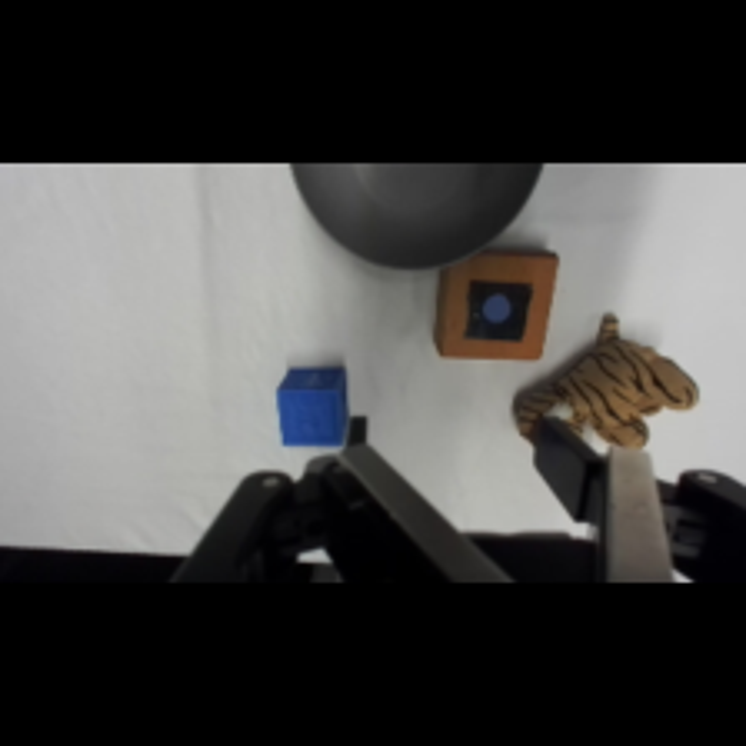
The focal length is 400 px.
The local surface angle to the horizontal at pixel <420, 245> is 61 deg.
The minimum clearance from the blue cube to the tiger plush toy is 16 centimetres.
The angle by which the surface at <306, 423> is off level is 2 deg.
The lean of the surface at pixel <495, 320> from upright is 88 deg.
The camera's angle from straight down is 20 deg.
